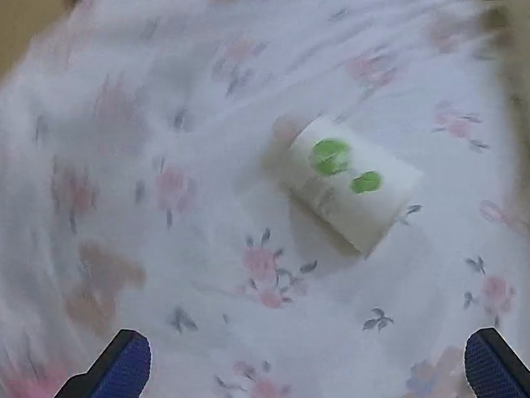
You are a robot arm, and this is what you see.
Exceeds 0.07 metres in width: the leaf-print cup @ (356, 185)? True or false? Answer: false
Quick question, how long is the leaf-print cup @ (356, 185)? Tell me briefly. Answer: Roughly 0.081 metres.
